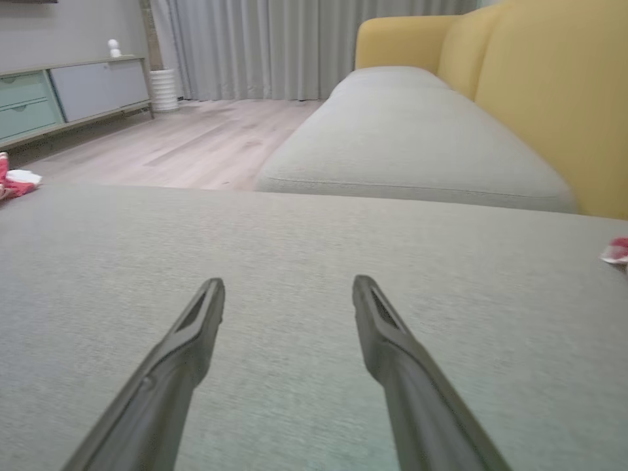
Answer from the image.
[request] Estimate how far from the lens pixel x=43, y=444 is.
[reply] about 5.4 in
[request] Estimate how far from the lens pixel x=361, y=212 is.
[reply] about 14.0 in
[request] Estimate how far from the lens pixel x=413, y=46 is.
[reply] about 94.8 in
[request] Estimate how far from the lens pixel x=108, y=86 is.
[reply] about 90.0 in
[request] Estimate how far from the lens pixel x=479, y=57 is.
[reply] about 55.6 in
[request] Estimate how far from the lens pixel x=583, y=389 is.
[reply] about 6.8 in
